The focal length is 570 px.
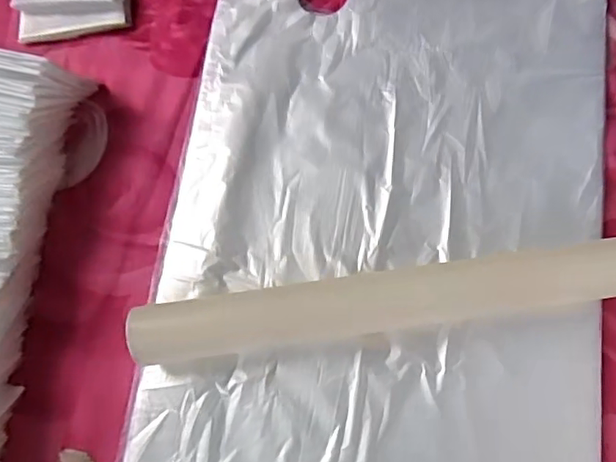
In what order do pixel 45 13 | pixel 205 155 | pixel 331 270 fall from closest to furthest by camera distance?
pixel 331 270 < pixel 205 155 < pixel 45 13

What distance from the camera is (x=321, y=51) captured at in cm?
46.5

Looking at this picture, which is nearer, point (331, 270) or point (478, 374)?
point (478, 374)

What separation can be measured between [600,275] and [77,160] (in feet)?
1.28

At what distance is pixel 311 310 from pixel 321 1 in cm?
26.3

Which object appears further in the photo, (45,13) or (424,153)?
(45,13)

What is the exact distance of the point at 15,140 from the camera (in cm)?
42.6

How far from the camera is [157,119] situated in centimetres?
47.4

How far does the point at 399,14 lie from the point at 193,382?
318mm

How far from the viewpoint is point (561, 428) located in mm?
337

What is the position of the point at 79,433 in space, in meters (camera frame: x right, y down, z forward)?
(-0.150, 0.137, 0.398)

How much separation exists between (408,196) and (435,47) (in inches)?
4.95

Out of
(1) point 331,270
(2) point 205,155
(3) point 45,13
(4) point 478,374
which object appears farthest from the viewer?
(3) point 45,13

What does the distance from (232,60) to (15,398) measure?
0.935ft

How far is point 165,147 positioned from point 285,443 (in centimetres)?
24.0

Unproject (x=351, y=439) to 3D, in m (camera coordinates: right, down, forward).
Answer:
(0.029, 0.137, 0.360)

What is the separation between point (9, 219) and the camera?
411 mm

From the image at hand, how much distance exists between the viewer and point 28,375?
41.6 centimetres

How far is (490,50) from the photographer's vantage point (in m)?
0.44

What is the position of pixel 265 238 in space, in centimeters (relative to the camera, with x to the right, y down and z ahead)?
(-2.8, 0.7, 41.9)

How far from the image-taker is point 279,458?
363mm

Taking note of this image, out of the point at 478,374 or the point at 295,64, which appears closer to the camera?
the point at 478,374

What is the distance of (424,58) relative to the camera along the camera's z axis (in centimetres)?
44.8
